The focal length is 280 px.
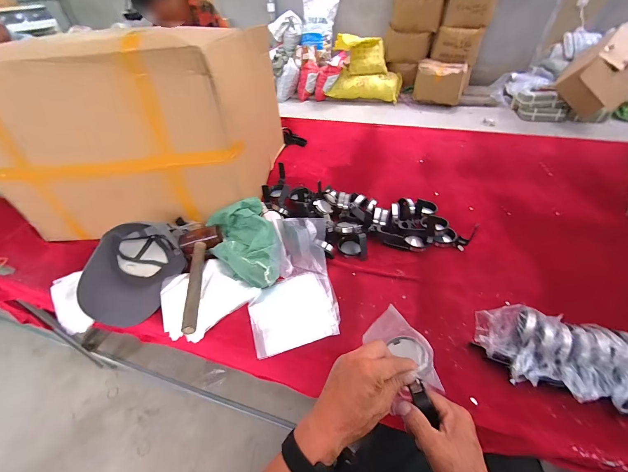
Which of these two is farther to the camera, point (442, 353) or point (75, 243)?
point (75, 243)

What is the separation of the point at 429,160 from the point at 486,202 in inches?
11.76

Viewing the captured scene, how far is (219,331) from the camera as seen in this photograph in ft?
1.878

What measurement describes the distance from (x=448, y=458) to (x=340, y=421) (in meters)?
0.132

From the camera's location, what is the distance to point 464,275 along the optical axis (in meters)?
0.647

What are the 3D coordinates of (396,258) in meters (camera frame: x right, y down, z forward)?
(0.209, 0.056, 0.699)

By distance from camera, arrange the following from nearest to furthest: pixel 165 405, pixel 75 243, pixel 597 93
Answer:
pixel 75 243
pixel 165 405
pixel 597 93

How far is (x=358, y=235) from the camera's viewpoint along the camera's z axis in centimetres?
70.0

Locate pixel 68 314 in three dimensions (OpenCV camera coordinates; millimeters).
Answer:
(-525, 168, 589)

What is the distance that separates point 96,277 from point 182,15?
4.312ft

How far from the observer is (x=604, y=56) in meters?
1.446

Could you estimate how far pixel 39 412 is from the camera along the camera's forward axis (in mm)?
1171

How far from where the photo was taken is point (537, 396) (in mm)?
461

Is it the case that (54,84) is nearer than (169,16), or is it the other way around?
(54,84)

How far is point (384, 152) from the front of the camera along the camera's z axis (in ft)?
3.671

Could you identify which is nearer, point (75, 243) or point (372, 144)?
point (75, 243)

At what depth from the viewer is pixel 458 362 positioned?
1.679 feet

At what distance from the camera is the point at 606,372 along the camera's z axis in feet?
1.495

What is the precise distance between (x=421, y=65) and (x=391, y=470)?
2804 millimetres

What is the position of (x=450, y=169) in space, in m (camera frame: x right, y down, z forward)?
(0.464, -0.227, 0.939)

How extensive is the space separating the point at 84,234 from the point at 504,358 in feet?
3.497

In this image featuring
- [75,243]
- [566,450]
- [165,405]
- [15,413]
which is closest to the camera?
[566,450]

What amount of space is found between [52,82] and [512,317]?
1009mm
